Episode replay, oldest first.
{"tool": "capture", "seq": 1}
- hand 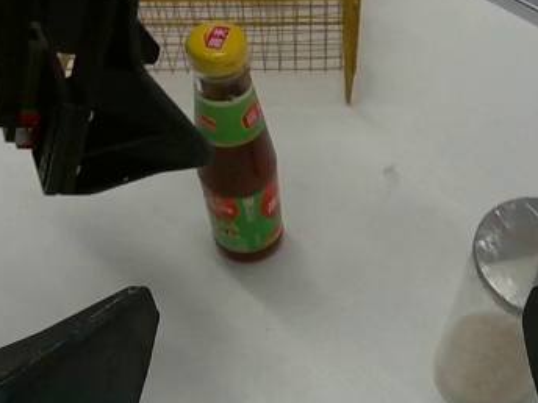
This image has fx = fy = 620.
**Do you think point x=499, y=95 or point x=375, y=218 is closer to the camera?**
Should be point x=375, y=218.

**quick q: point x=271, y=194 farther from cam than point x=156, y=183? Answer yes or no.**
No

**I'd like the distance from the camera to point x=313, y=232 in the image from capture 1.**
Estimated at 47.7 cm.

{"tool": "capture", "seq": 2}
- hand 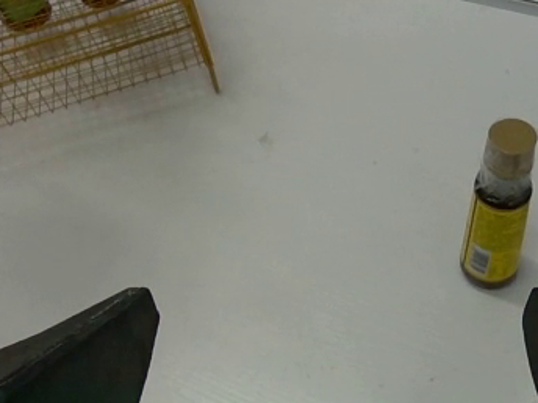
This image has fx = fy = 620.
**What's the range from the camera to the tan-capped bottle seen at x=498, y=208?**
I'd say 37.0 cm.

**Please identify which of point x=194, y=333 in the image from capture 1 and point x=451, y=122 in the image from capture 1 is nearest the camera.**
Point x=194, y=333 in the image from capture 1 is nearer the lens.

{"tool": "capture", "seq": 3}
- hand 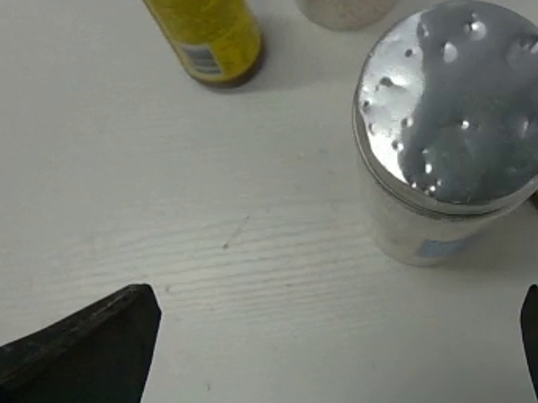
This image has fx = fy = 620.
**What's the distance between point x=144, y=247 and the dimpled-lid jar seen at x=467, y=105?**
approx 20.3 cm

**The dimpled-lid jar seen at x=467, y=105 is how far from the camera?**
Around 15.2 cm.

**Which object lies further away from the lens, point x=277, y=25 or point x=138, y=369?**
Point x=277, y=25 is more distant.

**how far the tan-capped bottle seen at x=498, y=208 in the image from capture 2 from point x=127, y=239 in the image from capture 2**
approx 31.6 cm

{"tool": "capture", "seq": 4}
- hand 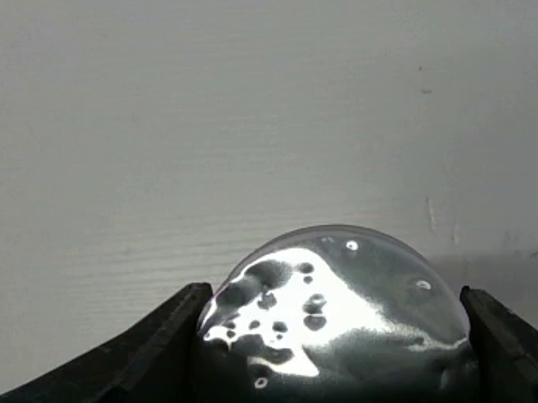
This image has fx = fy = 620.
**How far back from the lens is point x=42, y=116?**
Looks like 30.9 cm.

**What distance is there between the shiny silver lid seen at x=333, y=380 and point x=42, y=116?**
Just about 24.7 cm.

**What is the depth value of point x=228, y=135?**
The camera is 28.6 cm from point x=228, y=135.

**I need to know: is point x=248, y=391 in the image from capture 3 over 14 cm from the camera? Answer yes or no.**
Yes

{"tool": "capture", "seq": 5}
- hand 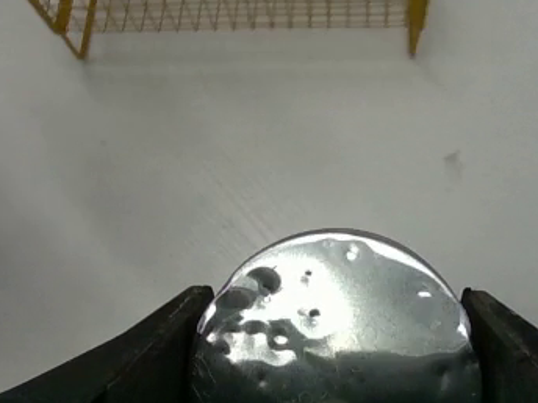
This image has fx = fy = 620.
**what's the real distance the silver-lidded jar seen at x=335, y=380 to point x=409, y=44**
My estimate is 40.4 cm.

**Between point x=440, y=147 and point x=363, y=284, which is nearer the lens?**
Point x=363, y=284 is in front.

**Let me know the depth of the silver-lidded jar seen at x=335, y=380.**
The depth is 11.2 cm.

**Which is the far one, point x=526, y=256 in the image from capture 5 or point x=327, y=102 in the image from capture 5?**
Looks like point x=327, y=102 in the image from capture 5.

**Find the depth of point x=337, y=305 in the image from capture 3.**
Somewhere near 29.4 cm.

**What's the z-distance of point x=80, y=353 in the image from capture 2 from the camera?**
The camera is 11.1 cm from point x=80, y=353 in the image from capture 2.

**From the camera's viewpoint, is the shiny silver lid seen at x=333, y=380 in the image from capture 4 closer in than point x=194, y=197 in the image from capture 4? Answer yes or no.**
Yes

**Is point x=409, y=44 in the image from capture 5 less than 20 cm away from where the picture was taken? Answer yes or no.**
No

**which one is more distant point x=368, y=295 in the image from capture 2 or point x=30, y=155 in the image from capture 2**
Point x=30, y=155 in the image from capture 2, by depth.

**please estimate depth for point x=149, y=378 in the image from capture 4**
Estimated at 8.9 cm.

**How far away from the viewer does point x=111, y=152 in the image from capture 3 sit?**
Somewhere near 32.8 cm.

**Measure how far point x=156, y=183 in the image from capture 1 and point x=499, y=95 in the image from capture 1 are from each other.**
Roughly 31.8 cm in a straight line.

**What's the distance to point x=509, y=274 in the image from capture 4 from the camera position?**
Roughly 24.9 cm from the viewpoint.

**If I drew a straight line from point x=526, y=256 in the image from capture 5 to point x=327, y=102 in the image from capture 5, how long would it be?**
Roughly 18.3 cm in a straight line.

